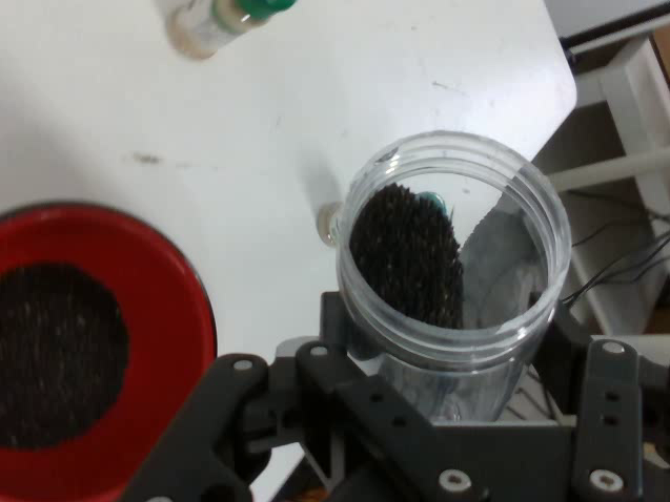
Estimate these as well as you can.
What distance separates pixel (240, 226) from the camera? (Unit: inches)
18.3 inches
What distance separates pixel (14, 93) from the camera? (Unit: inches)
14.6 inches
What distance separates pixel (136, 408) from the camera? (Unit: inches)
14.6 inches
